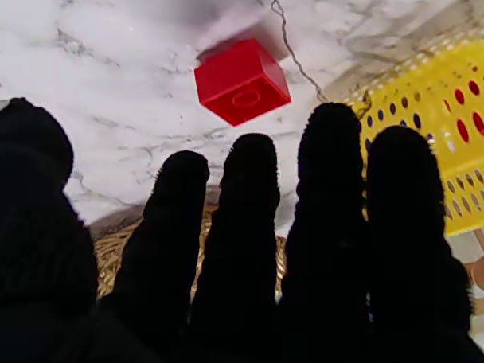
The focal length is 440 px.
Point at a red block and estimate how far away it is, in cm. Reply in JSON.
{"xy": [240, 76], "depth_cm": 18.1}
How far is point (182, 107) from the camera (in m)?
0.23
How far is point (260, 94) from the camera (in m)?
0.20
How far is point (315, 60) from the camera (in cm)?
21.4
